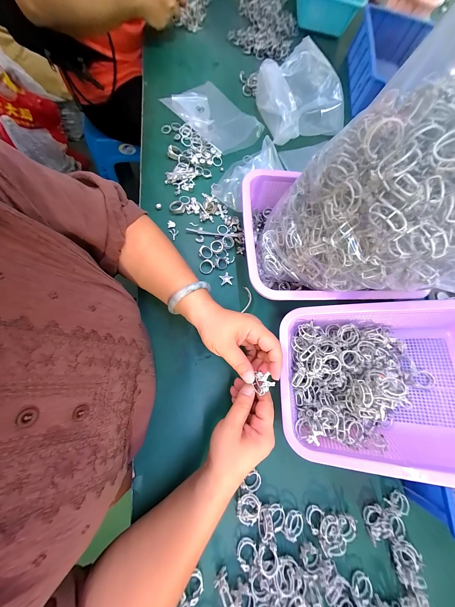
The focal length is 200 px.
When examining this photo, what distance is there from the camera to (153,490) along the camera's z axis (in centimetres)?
25.7

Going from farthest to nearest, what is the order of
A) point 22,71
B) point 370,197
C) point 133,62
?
point 22,71, point 133,62, point 370,197

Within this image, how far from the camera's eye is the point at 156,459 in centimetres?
27.6

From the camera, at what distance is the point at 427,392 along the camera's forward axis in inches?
10.89

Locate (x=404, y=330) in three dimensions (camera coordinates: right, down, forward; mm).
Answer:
(268, 40, 302)

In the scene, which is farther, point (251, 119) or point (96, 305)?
point (251, 119)

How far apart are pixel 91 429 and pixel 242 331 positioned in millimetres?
175

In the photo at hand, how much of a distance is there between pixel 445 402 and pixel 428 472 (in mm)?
112

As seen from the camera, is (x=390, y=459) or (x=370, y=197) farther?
(x=390, y=459)

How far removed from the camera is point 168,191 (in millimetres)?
383

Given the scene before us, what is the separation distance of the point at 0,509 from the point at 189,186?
0.449 metres

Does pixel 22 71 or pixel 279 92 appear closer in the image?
pixel 279 92

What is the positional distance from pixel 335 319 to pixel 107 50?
80.5cm

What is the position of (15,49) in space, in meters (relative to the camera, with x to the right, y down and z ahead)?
(-0.880, -1.053, 0.828)

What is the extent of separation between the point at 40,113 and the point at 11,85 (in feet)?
0.329

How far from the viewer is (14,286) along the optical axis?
14.8 cm

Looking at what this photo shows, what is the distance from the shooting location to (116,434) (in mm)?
202

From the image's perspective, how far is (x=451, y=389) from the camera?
0.894 feet

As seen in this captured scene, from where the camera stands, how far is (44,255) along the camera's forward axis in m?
0.168

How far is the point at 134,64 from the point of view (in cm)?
52.4

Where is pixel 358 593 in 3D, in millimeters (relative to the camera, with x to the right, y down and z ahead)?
(169, 373, 257)

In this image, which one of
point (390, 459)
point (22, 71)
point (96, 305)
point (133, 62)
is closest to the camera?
point (96, 305)

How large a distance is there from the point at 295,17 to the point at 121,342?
3.310ft
